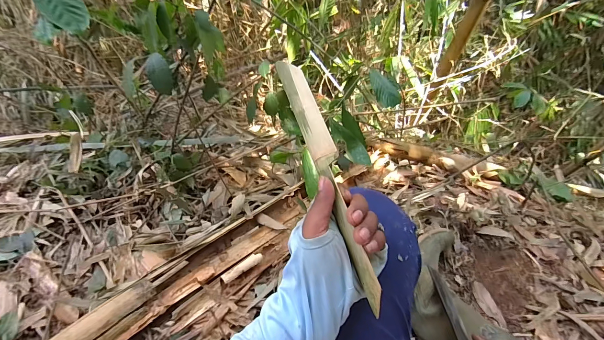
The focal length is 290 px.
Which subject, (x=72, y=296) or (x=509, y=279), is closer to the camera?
(x=72, y=296)

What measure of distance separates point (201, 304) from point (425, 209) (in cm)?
65.9

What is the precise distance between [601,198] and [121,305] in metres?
2.015

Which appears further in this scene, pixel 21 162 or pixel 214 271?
pixel 21 162

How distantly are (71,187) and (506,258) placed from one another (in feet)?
4.266

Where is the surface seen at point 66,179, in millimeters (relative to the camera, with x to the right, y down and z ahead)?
(-695, 28, 855)

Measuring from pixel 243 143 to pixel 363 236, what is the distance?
1308mm

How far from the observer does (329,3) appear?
51.77 inches

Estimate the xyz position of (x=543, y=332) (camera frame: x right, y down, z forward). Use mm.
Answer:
(560, 375, 670)

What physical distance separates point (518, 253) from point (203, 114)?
1.090 m

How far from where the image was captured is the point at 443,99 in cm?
195.6

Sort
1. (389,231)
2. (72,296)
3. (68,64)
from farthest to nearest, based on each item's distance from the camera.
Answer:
(68,64)
(72,296)
(389,231)

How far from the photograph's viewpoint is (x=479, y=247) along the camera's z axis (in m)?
0.853

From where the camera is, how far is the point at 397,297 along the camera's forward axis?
0.334 metres

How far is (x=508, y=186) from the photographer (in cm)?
117.4

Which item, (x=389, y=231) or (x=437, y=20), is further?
(x=437, y=20)

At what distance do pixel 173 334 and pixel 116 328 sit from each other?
0.372ft

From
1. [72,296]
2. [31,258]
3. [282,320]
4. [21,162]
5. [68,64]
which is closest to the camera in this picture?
[282,320]

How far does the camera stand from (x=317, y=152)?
32.2 centimetres

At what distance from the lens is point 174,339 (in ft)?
2.048

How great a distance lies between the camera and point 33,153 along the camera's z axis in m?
1.083

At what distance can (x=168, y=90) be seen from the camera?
2.139 feet

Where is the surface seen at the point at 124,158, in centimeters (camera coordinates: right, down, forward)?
(-49.0, -3.2, 79.8)
